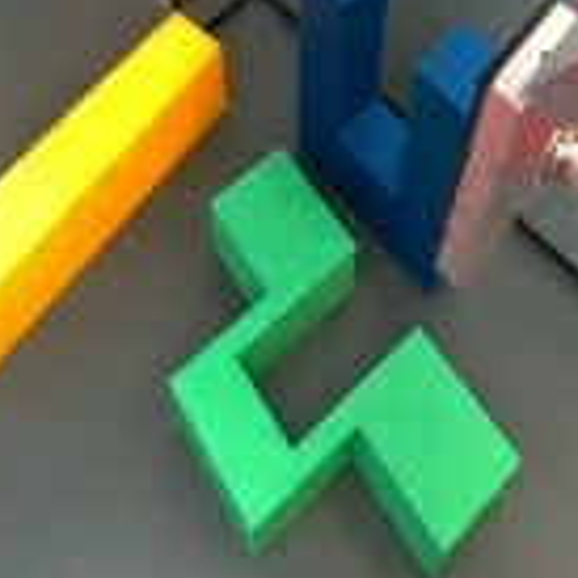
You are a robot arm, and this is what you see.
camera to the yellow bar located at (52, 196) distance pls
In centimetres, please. Roughly 31.6 cm.
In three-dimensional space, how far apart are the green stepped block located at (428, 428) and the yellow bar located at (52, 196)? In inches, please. It's about 7.6 in.
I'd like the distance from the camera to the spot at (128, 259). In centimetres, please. Somewhere near 34.6 cm.
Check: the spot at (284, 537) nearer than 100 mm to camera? Nope.
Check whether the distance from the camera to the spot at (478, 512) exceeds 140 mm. Yep.
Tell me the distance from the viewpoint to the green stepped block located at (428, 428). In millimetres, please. Approximately 279 mm.
